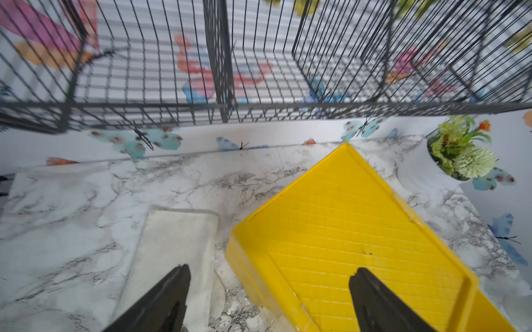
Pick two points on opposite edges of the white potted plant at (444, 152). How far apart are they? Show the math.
Actual span ~ 15.2 cm
Edge pixels: (440, 125), (450, 188)
Span in pixels = sqrt((450 - 440)**2 + (188 - 125)**2) = 64 px
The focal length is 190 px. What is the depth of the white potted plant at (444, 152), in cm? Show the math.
Depth = focal length * actual span / span in pixels = 190 * 15.2 / 64 = 45.1 cm
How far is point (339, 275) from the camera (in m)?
0.168
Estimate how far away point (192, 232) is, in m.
0.356
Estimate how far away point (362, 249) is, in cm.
18.5
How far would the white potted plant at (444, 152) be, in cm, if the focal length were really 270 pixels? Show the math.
Depth = focal length * actual span / span in pixels = 270 * 15.2 / 64 = 64.1 cm
